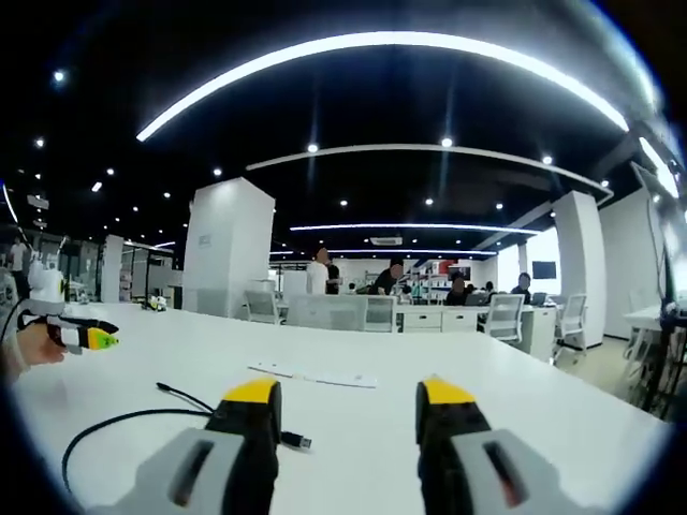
[INFO] which farther the spot at (381, 306) vs the plug at (297, 439): spot at (381, 306)
[INFO] the spot at (333, 94) z-depth (m): 1.8
[INFO] z offset the spot at (370, 311) from the spot at (245, 352) (m): 1.7
[INFO] the spot at (350, 236) range from camera (m): 5.5
[INFO] depth to the spot at (452, 233) (m): 5.1
[INFO] distance camera to the spot at (229, 208) (m): 2.8
[INFO] real distance the plug at (297, 439) to the spot at (245, 352) (m): 0.4
[INFO] the spot at (381, 306) to the spot at (229, 208) straight line (m): 2.5
